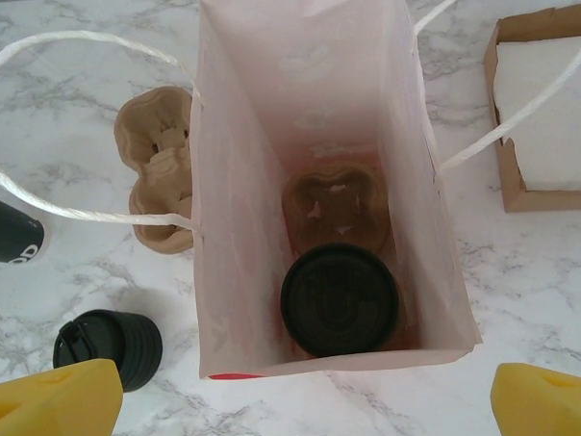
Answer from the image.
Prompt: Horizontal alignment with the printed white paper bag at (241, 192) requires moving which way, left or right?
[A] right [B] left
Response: B

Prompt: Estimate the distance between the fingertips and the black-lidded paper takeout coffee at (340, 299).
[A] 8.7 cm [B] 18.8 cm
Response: B

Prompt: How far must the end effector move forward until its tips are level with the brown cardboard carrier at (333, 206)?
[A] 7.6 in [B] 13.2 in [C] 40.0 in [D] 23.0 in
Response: B

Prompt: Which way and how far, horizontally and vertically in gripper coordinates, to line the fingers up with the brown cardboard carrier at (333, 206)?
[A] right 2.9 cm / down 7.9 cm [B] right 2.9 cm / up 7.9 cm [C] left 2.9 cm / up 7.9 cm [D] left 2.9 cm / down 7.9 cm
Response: A

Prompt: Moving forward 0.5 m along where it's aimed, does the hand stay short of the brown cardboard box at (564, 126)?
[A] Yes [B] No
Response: B

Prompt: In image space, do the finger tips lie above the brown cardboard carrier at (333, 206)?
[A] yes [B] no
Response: B

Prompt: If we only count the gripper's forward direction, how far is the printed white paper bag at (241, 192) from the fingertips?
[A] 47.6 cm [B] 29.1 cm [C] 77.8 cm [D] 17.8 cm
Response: D

